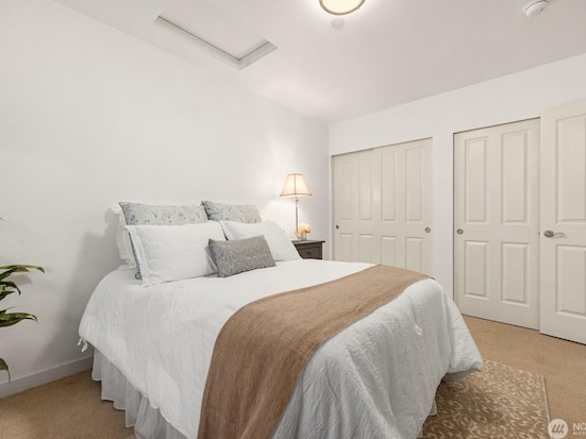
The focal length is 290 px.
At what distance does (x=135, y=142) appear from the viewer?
2.36 m

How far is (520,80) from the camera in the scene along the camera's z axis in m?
2.70

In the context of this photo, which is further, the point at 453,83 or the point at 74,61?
the point at 453,83

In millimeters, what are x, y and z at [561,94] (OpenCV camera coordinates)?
(2462, -1151, 2509)

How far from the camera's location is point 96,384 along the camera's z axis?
1946 millimetres

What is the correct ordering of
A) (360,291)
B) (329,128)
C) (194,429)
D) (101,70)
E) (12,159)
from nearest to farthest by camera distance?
(194,429) → (360,291) → (12,159) → (101,70) → (329,128)

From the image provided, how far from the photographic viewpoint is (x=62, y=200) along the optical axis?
6.60ft

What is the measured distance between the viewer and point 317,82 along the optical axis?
2970 millimetres

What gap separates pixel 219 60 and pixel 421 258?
3.07 meters

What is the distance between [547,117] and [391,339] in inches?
109

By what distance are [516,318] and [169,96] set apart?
393cm

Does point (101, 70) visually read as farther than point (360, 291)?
Yes

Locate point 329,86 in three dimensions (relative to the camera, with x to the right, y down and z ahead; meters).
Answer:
(0.40, -1.43, 3.06)

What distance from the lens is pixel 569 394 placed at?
1677mm

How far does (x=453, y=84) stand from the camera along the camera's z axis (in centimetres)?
299

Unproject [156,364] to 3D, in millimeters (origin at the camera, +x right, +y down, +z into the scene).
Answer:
(-589, 630, 1281)

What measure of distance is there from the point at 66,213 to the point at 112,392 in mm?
1204

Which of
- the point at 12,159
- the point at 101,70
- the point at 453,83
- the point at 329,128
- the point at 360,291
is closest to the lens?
the point at 360,291

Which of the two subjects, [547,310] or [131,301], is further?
[547,310]

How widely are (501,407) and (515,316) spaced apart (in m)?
1.65

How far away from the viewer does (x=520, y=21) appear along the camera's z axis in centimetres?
201

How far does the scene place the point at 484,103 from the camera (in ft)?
9.61

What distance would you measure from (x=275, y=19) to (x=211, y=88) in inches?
42.2
